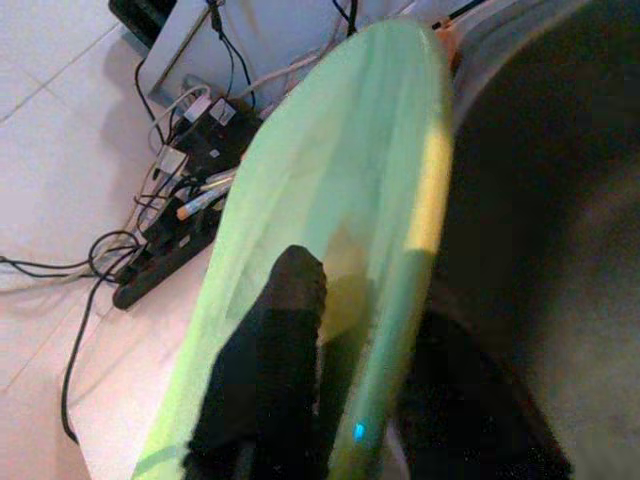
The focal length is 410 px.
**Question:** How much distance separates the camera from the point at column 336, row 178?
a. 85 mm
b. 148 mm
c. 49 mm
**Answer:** b

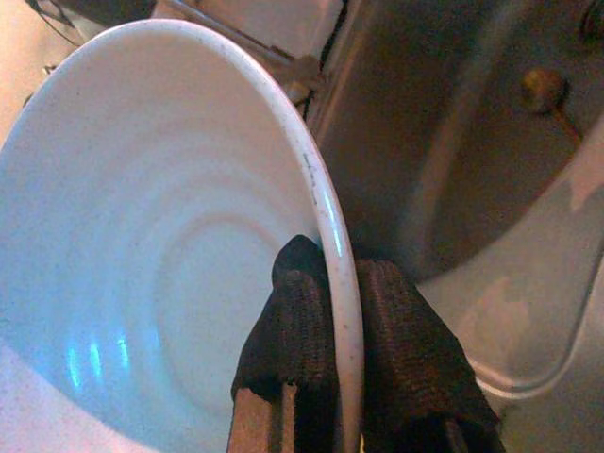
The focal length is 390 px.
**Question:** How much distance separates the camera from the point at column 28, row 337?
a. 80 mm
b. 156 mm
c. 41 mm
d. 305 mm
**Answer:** b

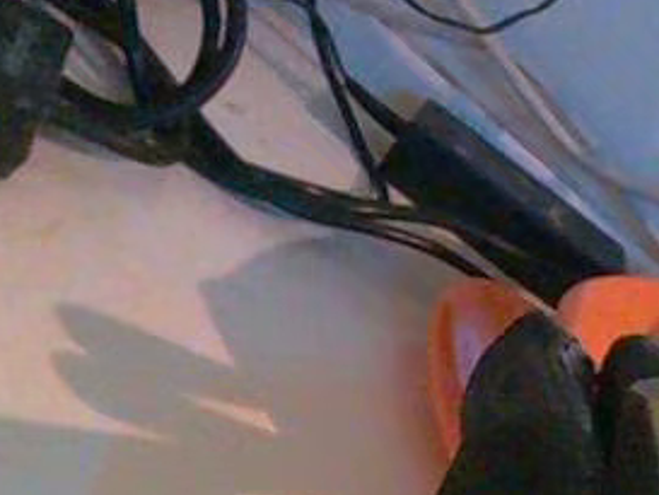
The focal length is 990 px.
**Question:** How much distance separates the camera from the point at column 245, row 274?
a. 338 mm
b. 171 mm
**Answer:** a

